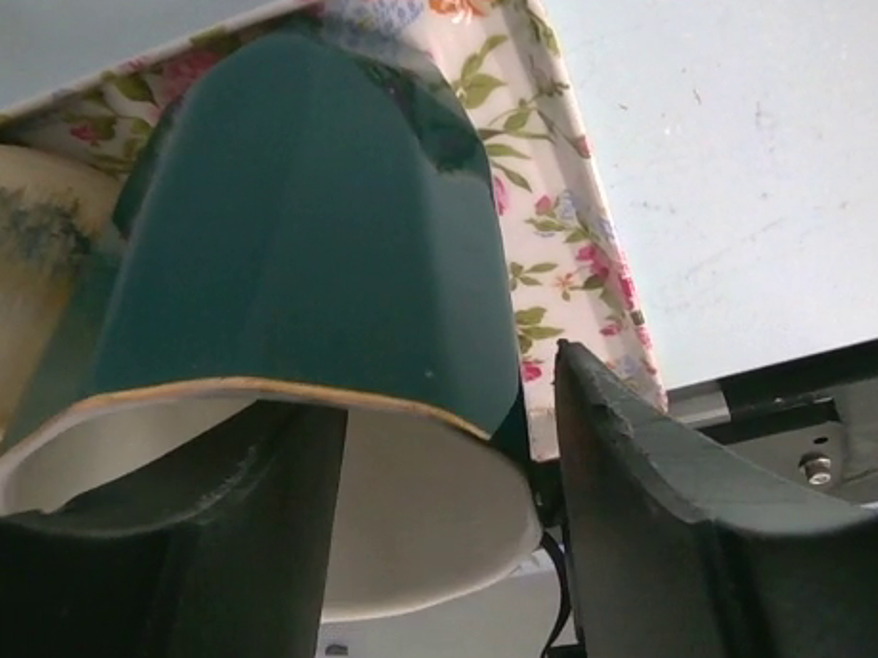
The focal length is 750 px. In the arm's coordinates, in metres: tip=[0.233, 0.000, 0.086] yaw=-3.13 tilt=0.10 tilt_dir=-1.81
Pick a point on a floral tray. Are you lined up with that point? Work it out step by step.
Floral tray: pixel (452, 12)
Spot straight below the gripper: (447, 136)
Gap right in the image ≈ 0.002 m
Gap up in the image ≈ 0.037 m
Image right, in the arm's axes = (cos(yaw), sin(yaw)) = (cos(-3.13), sin(-3.13)) = (-1.000, -0.012)
Image up, in the arm's axes = (-sin(yaw), cos(yaw)) = (0.012, -1.000)
Move = gap right · image right + gap up · image up = 0.002 · (-1.000, -0.012) + 0.037 · (0.012, -1.000) = (-0.002, -0.037) m
Goal = tip + move = (0.233, 0.000) + (-0.002, -0.037) = (0.231, -0.037) m
Length of the move = √((-0.002)² + (-0.037)²) = 0.037 m
Lined up (within 0.02 m)? 0.037 ≥ 0.02, so no
